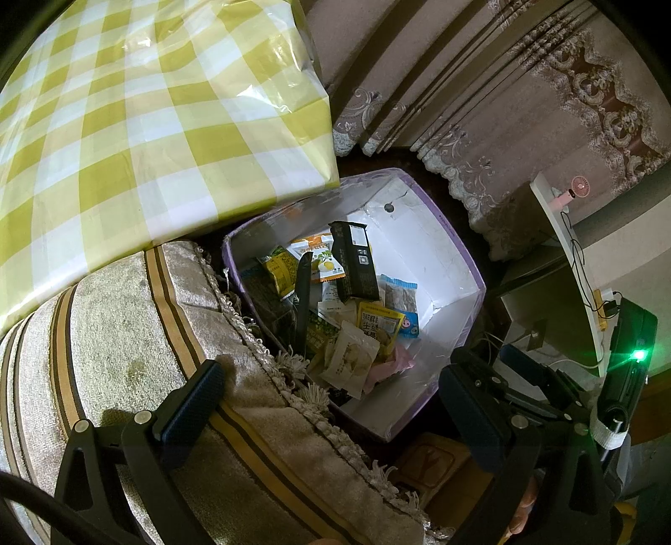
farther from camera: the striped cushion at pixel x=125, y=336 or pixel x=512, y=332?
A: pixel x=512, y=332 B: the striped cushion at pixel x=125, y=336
A

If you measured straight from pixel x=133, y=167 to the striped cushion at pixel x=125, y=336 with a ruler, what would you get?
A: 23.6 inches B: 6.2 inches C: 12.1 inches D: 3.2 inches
B

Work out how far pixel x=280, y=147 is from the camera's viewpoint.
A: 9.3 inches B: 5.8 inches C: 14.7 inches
A

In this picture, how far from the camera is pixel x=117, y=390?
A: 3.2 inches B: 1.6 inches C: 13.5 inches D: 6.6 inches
A

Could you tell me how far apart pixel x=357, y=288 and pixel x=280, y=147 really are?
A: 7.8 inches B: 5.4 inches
A

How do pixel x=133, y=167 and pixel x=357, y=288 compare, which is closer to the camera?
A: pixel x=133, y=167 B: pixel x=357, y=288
A

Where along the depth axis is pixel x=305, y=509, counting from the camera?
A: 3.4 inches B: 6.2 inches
A

